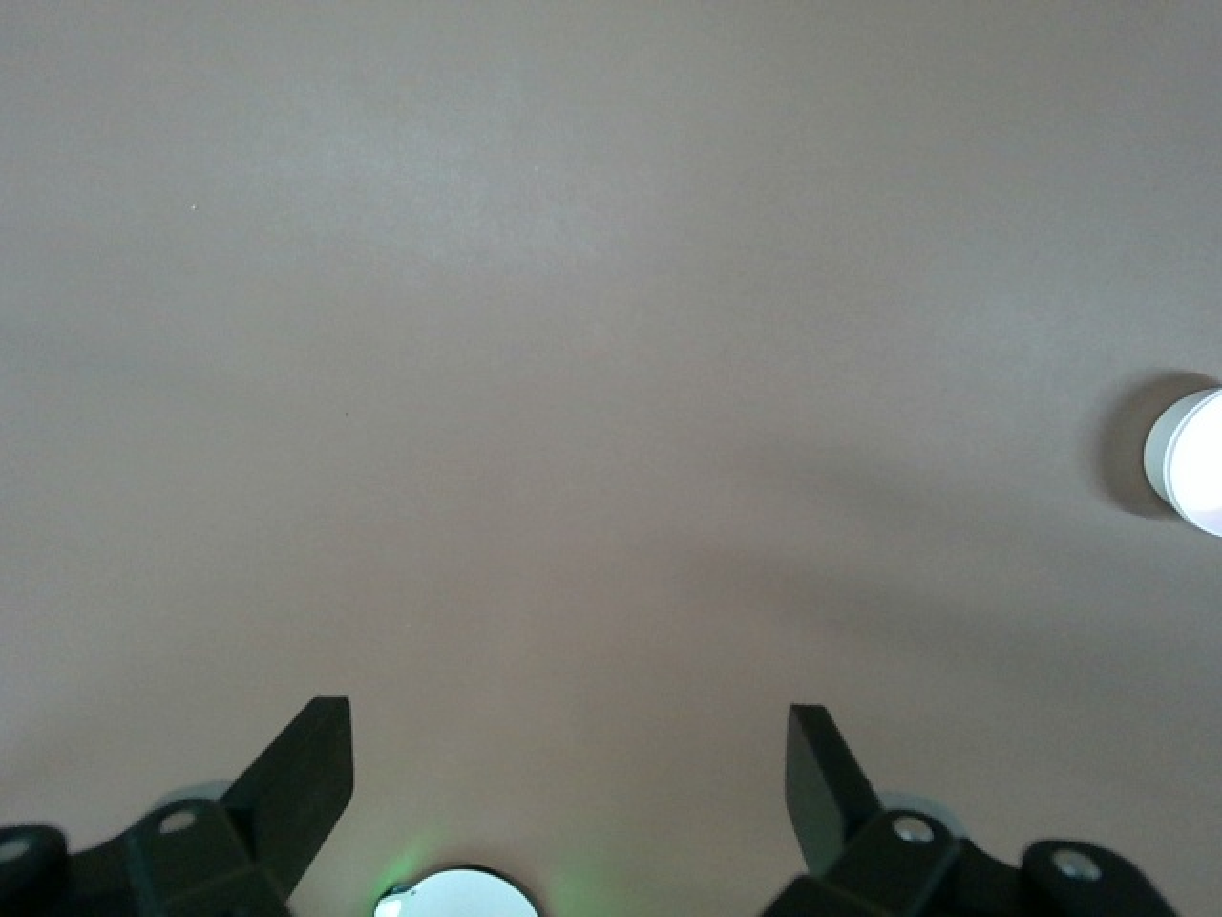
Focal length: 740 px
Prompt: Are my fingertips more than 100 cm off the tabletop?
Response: no

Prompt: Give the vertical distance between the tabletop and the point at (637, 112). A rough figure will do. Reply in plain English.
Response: It's 0 cm up.

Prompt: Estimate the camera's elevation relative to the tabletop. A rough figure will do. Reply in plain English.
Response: The camera is at 61 cm.

